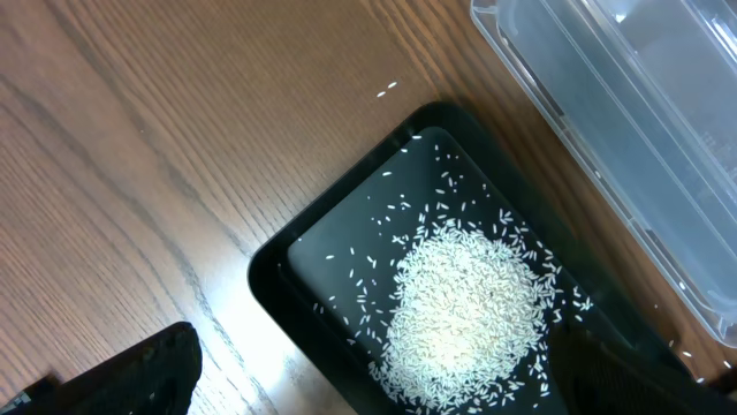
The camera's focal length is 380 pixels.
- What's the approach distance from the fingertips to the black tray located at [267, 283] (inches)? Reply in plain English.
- Around 6.3 inches to go.
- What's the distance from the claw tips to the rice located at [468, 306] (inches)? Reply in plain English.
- I'd put it at 8.1 inches.
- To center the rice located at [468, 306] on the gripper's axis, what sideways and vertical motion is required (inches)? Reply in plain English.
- To center the rice located at [468, 306] on the tool axis, the gripper moves 2.9 inches to the right and 4.7 inches down.
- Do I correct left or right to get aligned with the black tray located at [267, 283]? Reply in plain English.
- Should be left.
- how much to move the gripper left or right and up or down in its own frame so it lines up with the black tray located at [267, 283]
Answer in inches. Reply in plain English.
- Move the gripper 3.1 inches to the left and 4.1 inches down.
